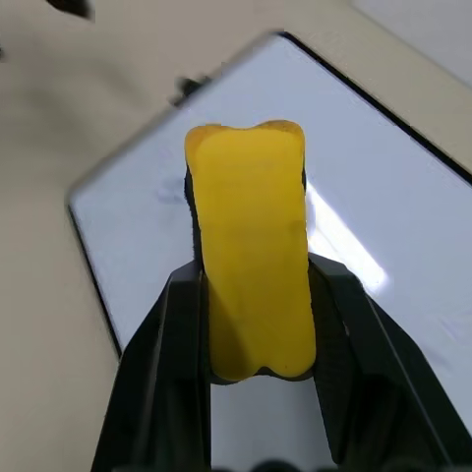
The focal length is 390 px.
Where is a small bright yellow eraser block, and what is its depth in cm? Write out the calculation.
Pixel: (246, 171)
Edges: (243, 129), (257, 371)
Size in pixels = sqrt((257 - 243)^2 + (371 - 129)^2) = 242 px
Physical size ≈ 5.4 cm
Distance = focal length * physical size / size in pixels = 390 * 5.4 / 242 = 8.7 cm
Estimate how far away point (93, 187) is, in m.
0.276
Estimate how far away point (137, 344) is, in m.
0.068
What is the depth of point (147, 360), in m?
0.065
